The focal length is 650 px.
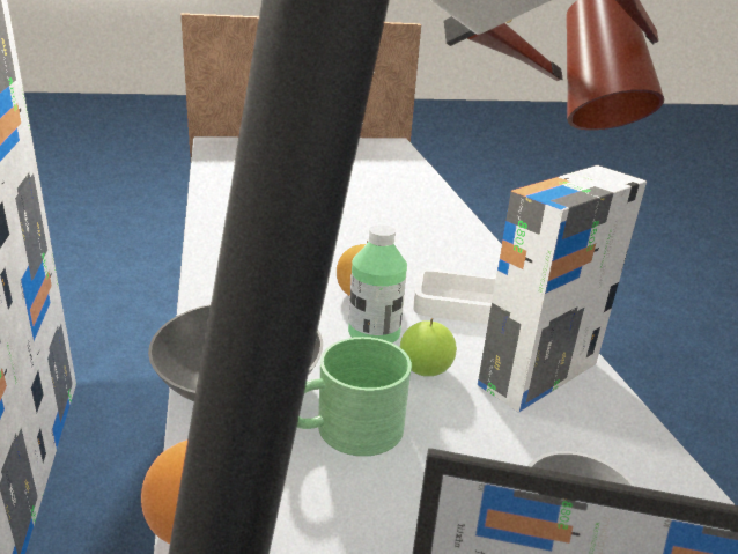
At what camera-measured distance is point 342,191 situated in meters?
0.224

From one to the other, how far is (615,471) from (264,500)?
1.058 ft

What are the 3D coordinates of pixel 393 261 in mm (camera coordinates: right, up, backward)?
(28, 17, -732)

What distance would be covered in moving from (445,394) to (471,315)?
6.32 inches

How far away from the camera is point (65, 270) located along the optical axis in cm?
227.8

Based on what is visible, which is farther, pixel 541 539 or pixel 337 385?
pixel 337 385

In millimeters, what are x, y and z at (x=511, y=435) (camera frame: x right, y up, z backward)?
(142, -157, -644)

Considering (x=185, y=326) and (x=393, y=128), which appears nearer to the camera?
(x=185, y=326)

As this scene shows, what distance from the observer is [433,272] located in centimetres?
89.3

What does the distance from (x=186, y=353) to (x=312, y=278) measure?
1.691ft

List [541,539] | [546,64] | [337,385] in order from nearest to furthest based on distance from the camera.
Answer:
[541,539]
[546,64]
[337,385]

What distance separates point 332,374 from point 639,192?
359 millimetres

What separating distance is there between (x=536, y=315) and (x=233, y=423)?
0.443m

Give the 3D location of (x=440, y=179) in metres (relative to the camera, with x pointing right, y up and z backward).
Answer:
(0.145, 0.198, -1.317)

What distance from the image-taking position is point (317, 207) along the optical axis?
21.7cm

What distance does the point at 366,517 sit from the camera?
54.2 cm

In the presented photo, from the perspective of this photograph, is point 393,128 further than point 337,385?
Yes

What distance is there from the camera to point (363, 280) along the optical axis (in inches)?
28.91

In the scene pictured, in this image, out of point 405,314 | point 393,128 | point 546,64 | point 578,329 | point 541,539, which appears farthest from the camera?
point 393,128

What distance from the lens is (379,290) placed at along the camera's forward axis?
2.409 ft

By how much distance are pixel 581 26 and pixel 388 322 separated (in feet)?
1.307

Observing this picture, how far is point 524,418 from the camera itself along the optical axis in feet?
2.195

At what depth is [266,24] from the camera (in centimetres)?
20.5
